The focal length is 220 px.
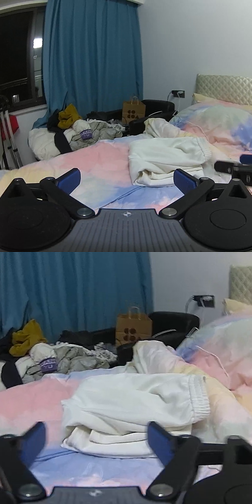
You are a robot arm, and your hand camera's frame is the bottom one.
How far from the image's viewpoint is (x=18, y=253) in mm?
1443

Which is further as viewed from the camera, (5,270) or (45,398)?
(5,270)

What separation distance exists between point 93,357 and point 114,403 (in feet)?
3.345

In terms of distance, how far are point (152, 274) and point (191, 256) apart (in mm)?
563

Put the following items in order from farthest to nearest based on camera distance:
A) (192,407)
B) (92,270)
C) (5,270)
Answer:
(92,270) → (5,270) → (192,407)

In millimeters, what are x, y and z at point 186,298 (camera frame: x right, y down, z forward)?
(577, -722, 1939)

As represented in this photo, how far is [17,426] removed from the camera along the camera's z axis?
1.914 ft

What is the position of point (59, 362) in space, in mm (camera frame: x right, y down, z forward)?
(-414, -102, 1374)

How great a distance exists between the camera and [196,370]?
707mm

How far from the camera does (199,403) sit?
485 millimetres

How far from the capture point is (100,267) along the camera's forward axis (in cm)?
191.7

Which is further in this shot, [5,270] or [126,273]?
[126,273]

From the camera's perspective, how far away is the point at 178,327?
1.861 m

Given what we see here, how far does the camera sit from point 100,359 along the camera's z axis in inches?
62.63

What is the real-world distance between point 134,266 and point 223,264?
0.949 m

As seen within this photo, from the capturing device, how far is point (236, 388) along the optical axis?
2.291ft

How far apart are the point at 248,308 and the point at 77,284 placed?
1.399 metres

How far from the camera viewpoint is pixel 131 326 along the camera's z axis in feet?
6.322

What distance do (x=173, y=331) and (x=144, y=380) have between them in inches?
54.40

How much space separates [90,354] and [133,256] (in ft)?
4.034

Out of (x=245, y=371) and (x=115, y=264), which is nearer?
(x=245, y=371)

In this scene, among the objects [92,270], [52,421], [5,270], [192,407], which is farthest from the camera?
[92,270]

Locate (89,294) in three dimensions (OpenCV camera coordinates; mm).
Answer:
(-320, -750, 1919)
